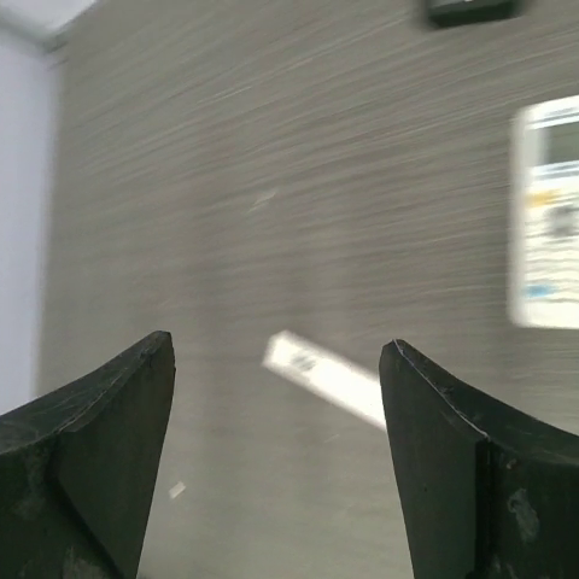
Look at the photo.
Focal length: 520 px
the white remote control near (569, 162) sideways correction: 0.161 m right
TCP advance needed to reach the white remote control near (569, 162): 0.159 m
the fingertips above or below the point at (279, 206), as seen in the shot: below
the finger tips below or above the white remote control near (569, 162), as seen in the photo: below
